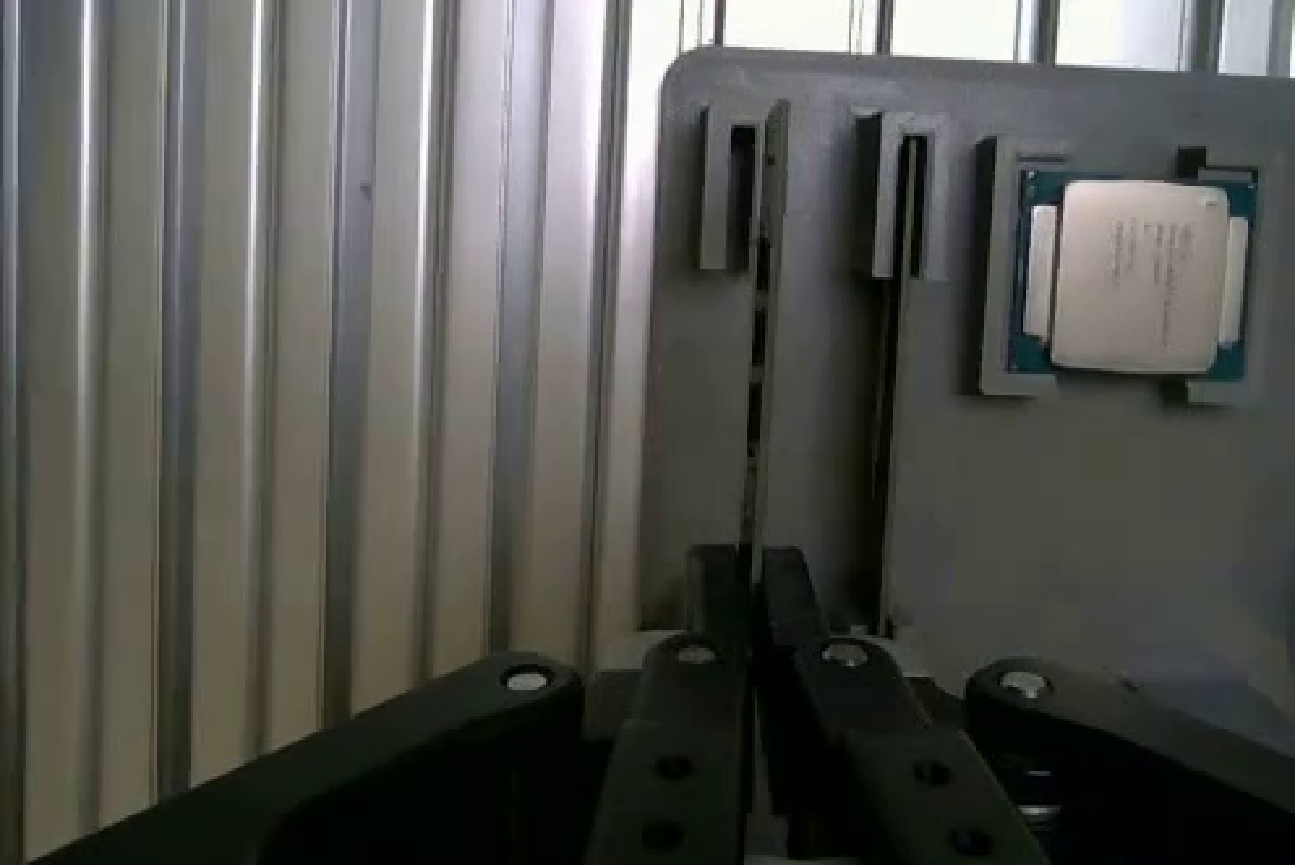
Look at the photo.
> Scanning the photo from its right edge to its left, does the centre come before or after the flat grey plastic holder located at (1079, 531)?
1: after 2: before
1: after
> Suppose you stand behind the camera facing the same way. Which shoulder, left or right, is the square silver-lidded processor chip located at (1129, 280) farther from?
1: left 2: right
1: left
